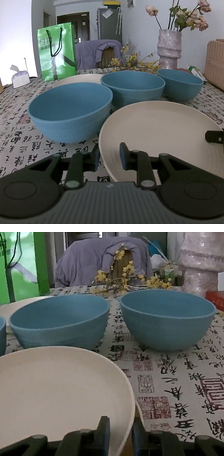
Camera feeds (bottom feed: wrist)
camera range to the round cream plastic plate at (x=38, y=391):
22.0 cm
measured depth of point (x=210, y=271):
55.8 cm
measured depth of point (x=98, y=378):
20.3 cm
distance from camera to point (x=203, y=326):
28.3 cm
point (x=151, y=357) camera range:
32.7 cm
